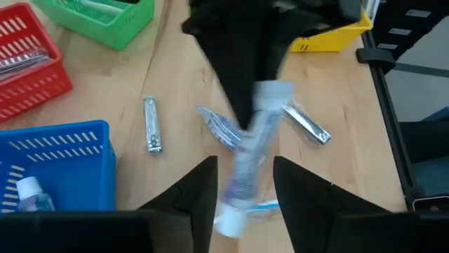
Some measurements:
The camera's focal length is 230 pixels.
Which direction, left or right, would the nail clipper travel in this view if relocated to the gripper's other side?
Right

From the camera's perspective, should a hand pushing the nail clipper sideways toward the gripper start on its right or left side?
Left

Would it be a mistake to say the nail clipper is farther from the camera than the tube?
No

